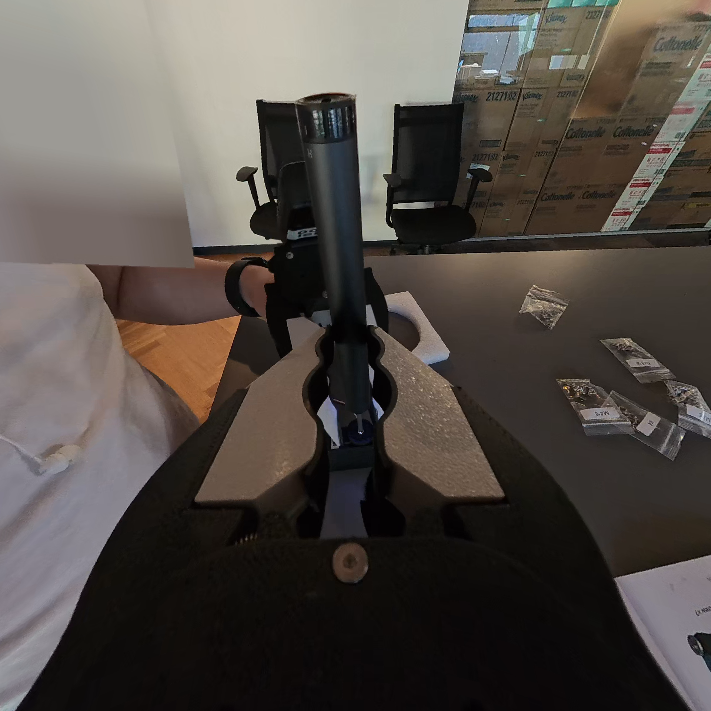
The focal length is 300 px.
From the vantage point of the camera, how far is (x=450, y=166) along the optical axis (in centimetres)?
201.9

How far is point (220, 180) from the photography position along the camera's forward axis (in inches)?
85.99

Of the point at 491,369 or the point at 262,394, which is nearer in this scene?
the point at 262,394

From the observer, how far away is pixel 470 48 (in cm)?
179.0

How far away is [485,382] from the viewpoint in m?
0.312

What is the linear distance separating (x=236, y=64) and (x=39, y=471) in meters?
2.399

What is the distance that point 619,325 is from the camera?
0.367 metres

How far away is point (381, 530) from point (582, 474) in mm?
173

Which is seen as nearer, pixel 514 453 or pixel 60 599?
pixel 514 453

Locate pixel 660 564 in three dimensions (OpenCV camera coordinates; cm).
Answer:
(21.0, 14.4, 20.6)

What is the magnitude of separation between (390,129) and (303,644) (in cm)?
250.1

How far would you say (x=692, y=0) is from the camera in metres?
1.697

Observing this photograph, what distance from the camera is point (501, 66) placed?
6.098ft

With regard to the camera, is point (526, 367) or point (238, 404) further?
point (526, 367)

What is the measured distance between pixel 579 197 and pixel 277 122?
243.6 cm

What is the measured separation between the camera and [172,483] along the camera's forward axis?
6.7cm

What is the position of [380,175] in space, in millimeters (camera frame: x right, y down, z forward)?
(184, -1321, 2192)
